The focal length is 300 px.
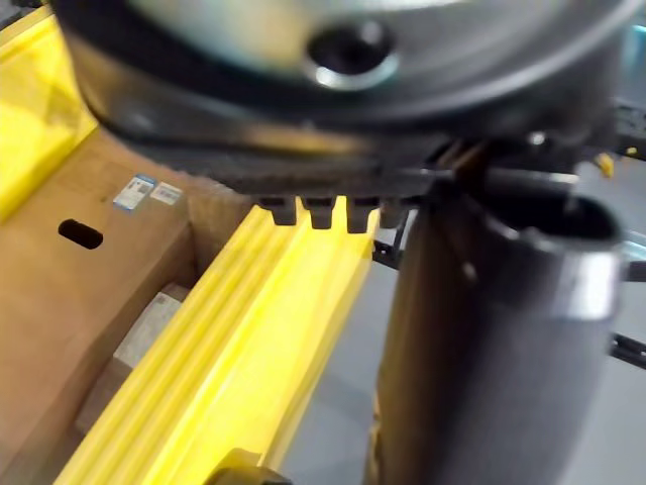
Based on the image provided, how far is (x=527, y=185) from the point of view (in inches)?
1.95

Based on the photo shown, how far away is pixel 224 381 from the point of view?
0.642 ft

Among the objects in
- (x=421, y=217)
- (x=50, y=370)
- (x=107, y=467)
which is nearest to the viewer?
(x=421, y=217)

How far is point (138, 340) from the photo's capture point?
12.97 inches

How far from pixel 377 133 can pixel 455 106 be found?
0.038ft

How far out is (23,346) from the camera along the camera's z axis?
0.312 metres

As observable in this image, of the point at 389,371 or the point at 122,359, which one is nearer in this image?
the point at 389,371

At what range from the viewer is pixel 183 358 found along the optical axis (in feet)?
0.630

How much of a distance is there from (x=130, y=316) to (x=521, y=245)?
1.298ft

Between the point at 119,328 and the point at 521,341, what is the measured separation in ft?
1.291

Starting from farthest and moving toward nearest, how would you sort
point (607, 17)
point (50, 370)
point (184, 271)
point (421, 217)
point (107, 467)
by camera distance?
point (184, 271) > point (50, 370) > point (107, 467) > point (421, 217) > point (607, 17)

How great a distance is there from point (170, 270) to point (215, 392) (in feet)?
0.747

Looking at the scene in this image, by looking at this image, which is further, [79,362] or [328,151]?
[79,362]

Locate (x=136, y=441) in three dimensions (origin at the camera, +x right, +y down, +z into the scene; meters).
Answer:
(-0.117, 0.106, 0.175)

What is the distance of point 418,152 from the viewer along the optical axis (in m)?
0.051

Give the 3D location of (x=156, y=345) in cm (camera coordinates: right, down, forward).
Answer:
(-11.7, 5.6, 19.6)

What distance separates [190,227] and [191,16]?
0.371 m

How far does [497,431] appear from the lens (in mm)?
51

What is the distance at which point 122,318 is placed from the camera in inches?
12.95

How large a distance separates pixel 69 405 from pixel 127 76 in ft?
1.289

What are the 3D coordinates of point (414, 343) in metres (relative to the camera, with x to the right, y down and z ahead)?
(0.015, 0.017, 0.060)

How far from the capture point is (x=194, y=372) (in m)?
0.189

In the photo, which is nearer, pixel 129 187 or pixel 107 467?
pixel 107 467
